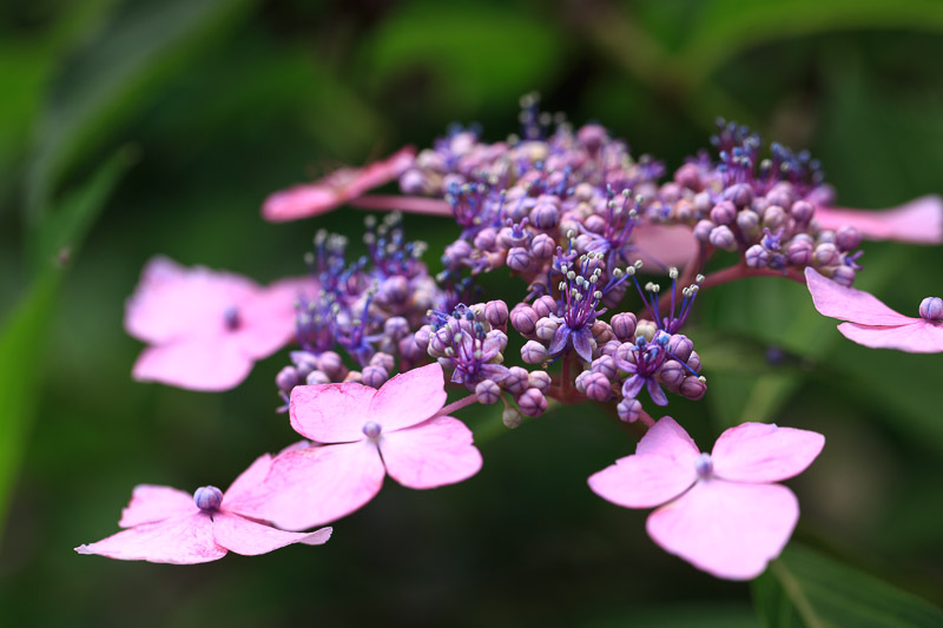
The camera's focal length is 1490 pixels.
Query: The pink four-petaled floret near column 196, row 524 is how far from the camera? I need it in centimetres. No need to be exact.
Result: Roughly 16 cm.
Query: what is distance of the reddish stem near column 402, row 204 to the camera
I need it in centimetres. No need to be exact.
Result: Roughly 21 cm.
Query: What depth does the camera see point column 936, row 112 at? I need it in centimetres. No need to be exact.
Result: Roughly 27 cm.
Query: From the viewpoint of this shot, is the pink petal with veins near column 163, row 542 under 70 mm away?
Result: No.
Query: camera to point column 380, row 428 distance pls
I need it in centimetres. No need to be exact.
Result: Roughly 15 cm.
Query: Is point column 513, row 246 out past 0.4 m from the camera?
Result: No.
